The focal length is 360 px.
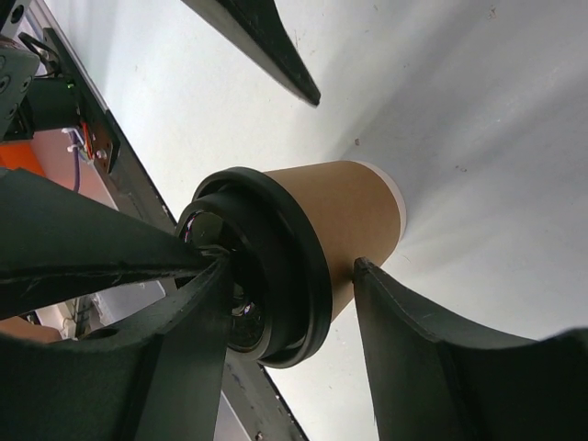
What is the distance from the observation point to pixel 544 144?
147 millimetres

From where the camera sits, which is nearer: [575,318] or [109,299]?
[575,318]

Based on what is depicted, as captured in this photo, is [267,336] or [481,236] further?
[481,236]

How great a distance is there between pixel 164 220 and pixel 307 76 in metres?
0.34

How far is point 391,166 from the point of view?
0.20m

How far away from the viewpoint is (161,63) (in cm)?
32.0

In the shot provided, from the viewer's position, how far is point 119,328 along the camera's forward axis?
0.08 m

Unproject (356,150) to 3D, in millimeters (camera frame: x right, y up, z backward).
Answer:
(34, 43, -210)

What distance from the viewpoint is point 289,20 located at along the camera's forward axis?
0.21 metres

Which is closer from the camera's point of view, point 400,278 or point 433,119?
point 433,119

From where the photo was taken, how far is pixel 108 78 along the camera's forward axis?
1.322ft

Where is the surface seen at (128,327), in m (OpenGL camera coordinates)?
(-0.037, -0.023, -0.078)

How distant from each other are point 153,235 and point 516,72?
0.522 feet

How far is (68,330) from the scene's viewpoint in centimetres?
90.2

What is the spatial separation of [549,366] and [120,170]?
504 mm

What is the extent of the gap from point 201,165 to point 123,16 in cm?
16.4

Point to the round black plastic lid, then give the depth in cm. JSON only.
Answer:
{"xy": [308, 276], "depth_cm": 12.9}

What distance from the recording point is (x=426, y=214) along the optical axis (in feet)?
0.64
